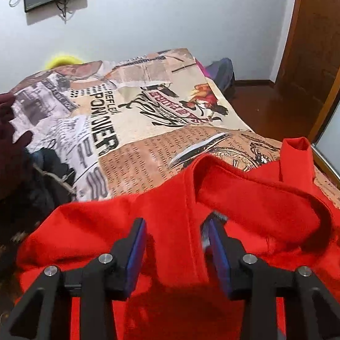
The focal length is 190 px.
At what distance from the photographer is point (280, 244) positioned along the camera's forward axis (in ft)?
0.515

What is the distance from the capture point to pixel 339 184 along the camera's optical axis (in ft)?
2.793

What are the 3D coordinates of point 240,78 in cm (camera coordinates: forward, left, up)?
(174.5, -72.7, 97.3)

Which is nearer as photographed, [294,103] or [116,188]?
[116,188]

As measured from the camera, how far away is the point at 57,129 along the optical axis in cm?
37.7

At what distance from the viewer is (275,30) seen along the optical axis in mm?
1366

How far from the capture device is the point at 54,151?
339 mm

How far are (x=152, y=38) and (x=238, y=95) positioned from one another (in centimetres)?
96.7

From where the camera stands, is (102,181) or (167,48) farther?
(167,48)

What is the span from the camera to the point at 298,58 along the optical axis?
4.583ft

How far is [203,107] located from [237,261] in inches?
20.09

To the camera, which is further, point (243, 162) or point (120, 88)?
point (120, 88)

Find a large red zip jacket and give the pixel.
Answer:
(177, 272)

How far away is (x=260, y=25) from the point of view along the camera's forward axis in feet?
4.225

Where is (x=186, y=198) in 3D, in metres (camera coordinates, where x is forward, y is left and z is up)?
(0.137, -0.012, -0.021)

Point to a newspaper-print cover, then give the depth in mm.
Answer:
(153, 113), 428 mm

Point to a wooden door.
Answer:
(329, 48)

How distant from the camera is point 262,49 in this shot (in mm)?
1536

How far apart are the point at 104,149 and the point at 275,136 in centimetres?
133.1

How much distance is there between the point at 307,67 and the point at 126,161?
207.9cm
